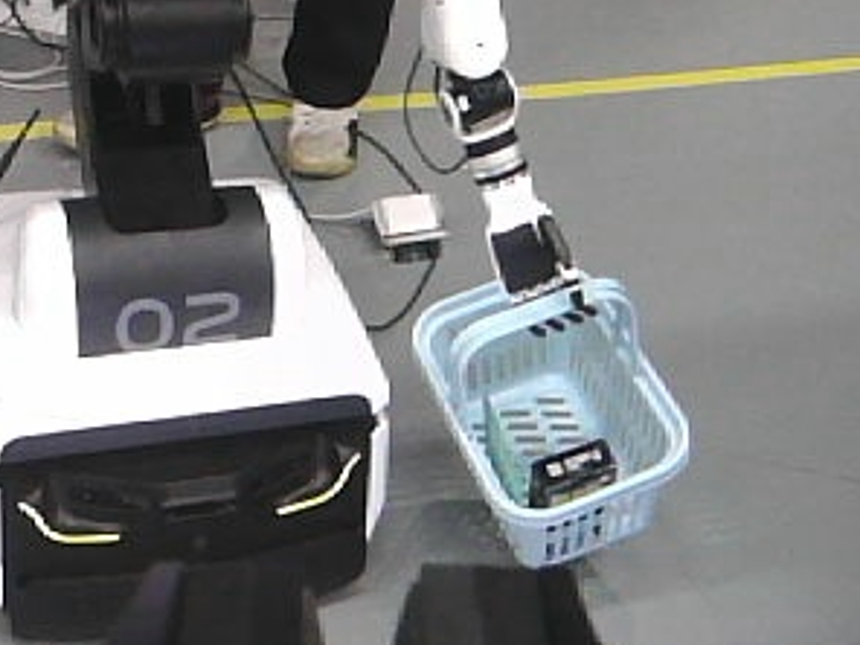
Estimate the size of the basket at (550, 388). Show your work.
Physical span ~ 30.6 cm
Edges: (505, 290), (619, 538)
Apparent span = sqrt((619 - 505)**2 + (538 - 290)**2) = 273 px
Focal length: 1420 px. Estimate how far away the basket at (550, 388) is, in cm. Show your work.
Distance = focal length * physical span / apparent span = 1420 * 30.6 / 273 = 159.2 cm
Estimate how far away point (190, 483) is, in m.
1.463
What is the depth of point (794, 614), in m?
1.696
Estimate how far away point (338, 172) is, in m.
2.455
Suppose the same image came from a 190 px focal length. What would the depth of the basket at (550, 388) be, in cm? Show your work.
Distance = focal length * physical span / apparent span = 190 * 30.6 / 273 = 21.3 cm
